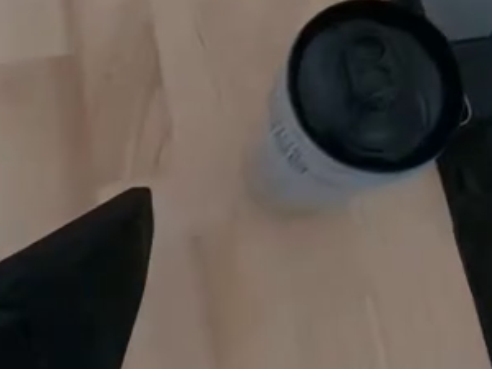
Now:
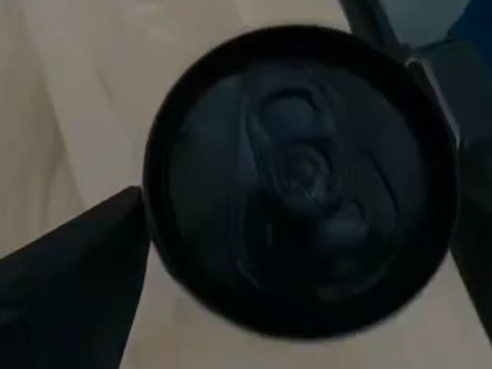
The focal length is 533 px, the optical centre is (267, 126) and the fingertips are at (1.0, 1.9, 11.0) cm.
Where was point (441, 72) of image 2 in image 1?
[468, 66]
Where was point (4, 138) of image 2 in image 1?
[117, 62]
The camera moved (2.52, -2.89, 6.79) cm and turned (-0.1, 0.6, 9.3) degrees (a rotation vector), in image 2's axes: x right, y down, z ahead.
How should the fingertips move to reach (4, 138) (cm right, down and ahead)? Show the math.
In image 1: (117, 62)
Lens distortion: small
Without the rotation = (117, 62) rotated by (0.1, -0.6, -9.3) degrees = (102, 86)
Shift in x = 102 - 4 = 98 px
Pixels from centre = 102 - 267 = -165 px
Depth = (focal length * move right - pixels from centre * move ahead) / shift = (533 * 2.52 - (-165) * 6.79) / 98 = (1343.16 - (-1120.35)) / 98 = 2463.51 / 98 = 25.1 cm
Right of the camera = (x - centre x) * depth / focal length = (4 - 267) * 25.1 / 533 = -12.4 cm
Down from the camera = (y - centre y) * depth / focal length = (138 - 126) * 25.1 / 533 = 0.6 cm
Offset = (right, down, depth) - fingertips = (-12.4, 0.6, 25.1) - (1.0, 1.9, 11.0) = (-13.4, -1.3, 14.1) cm
Between the fingers? no
